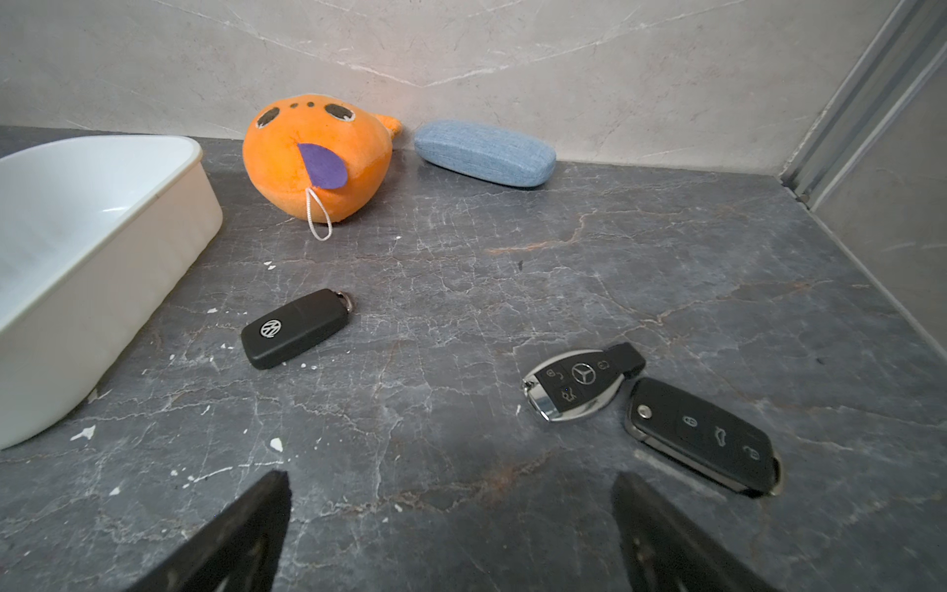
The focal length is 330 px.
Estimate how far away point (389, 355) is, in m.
0.213
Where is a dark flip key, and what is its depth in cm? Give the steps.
Pixel: (702, 435)
Endpoints: (689, 467), (721, 408)
Size in the image = √((721 − 689)² + (467 − 408)²) = 67 px
Physical size ≈ 3.4 cm
Distance from the camera = focal length × physical size / size in the image = 330 × 3.4 / 67 = 16.7 cm
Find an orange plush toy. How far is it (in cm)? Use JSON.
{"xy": [312, 158], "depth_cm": 23.6}
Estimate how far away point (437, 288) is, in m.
0.251
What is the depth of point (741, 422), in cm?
16.7
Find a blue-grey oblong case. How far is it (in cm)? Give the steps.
Pixel: (484, 152)
Endpoints: (414, 133), (553, 170)
Size in the image = √((553 − 414)² + (170 − 133)²) = 144 px
Physical size ≈ 15.3 cm
Distance from the camera = focal length × physical size / size in the image = 330 × 15.3 / 144 = 35.1 cm
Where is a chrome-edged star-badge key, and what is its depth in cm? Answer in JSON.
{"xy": [579, 384], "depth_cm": 18.1}
